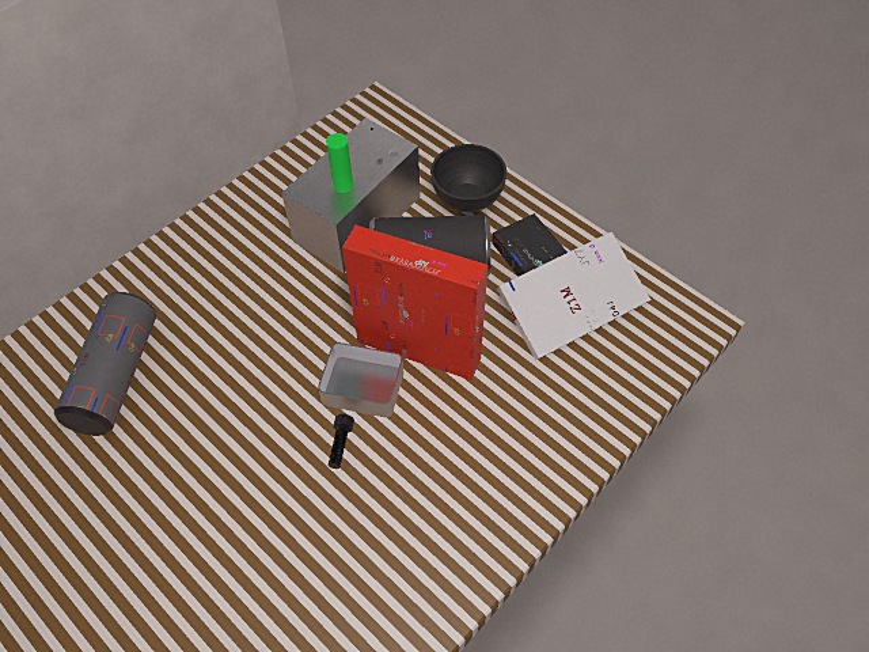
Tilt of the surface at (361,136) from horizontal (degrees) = 0°
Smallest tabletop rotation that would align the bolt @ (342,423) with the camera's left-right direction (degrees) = 82°
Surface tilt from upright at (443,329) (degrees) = 0°
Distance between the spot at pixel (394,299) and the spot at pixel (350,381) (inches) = 4.4 inches
